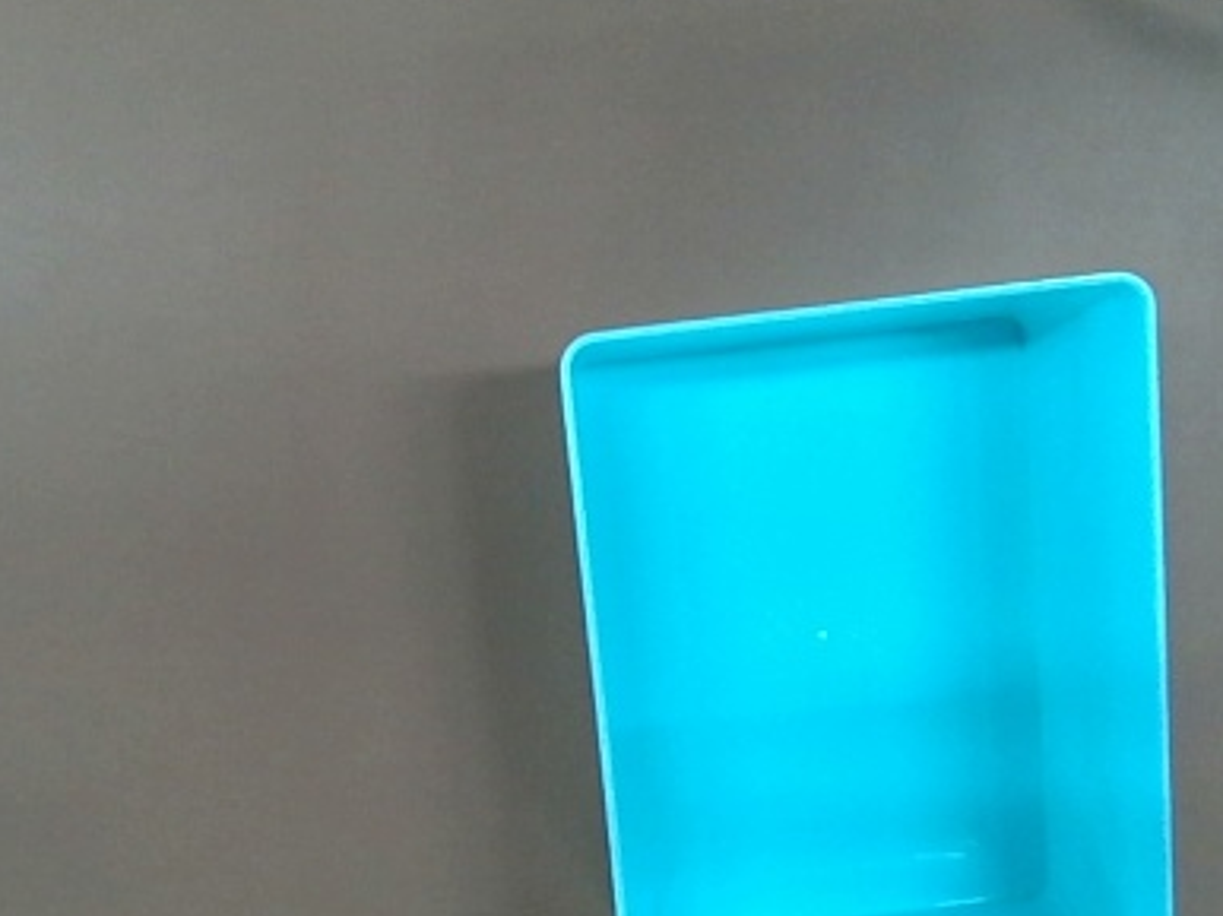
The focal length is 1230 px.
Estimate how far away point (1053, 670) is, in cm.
60.7
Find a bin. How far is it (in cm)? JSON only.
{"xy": [1107, 625], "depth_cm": 55.3}
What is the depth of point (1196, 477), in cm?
60.1
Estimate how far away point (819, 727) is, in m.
0.620
